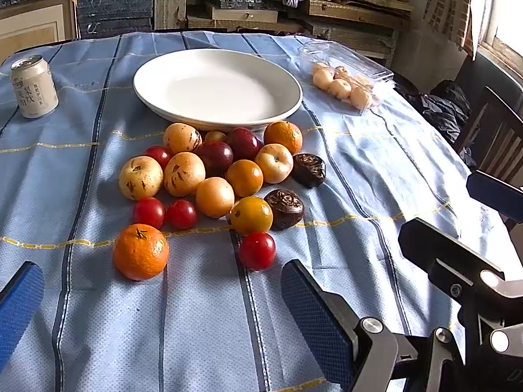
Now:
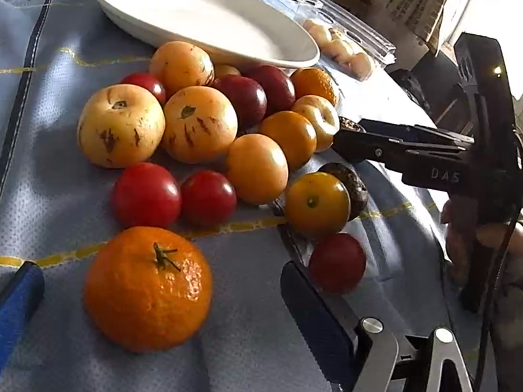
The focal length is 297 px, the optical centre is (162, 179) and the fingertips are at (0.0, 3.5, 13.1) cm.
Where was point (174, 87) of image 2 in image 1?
[174, 153]
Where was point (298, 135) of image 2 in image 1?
[244, 175]
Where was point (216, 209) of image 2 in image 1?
[183, 220]
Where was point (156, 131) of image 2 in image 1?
[155, 180]
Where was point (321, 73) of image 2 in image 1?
[284, 125]
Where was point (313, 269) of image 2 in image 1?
[240, 253]
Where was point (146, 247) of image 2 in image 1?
[135, 230]
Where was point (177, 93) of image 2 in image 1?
[174, 156]
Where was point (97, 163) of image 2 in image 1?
[128, 198]
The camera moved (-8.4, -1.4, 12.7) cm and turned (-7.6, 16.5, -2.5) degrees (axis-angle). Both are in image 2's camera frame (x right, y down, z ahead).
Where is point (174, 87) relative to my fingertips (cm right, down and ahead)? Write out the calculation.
Match in image 1: (174, 153)
Lens distortion: small
With the camera's turn undone = (174, 153) rotated by (7.6, -16.5, 2.5) degrees = (88, 110)
Disparity in x = 88 - 174 = -86 px
Pixels from centre = 88 - 162 = -74 px
Depth = (focal length * move right - pixels from centre * move ahead) / disparity = (297 * (-8.4) - (-74) * 12.7) / (-86) = (-2494.8 - (-939.8)) / (-86) = -1555 / (-86) = 18.1 cm
Right of the camera ~ 0.7 cm
Down from the camera ~ -5.8 cm
From the fingertips = (right, down, depth) - fingertips = (0.7, -5.8, 18.1) - (0.0, 3.5, 13.1) = (0.7, -9.3, 5.0) cm
Between the fingers? no
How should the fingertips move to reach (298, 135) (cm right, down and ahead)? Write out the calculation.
Match in image 1: (244, 175)
Lens distortion: large, but it mostly cancels out here
With the camera's turn undone = (244, 175) rotated by (7.6, -16.5, 2.5) degrees = (158, 138)
Disparity in x = 158 - 298 = -140 px
Pixels from centre = 158 - 162 = -4 px
Depth = (focal length * move right - pixels from centre * move ahead) / disparity = (297 * (-8.4) - (-4) * 12.7) / (-140) = (-2494.8 - (-50.8)) / (-140) = -2444 / (-140) = 17.5 cm
Right of the camera ~ 8.8 cm
Down from the camera ~ -2.8 cm
From the fingertips = (right, down, depth) - fingertips = (8.8, -2.8, 17.5) - (0.0, 3.5, 13.1) = (8.8, -6.3, 4.4) cm
Between the fingers? no
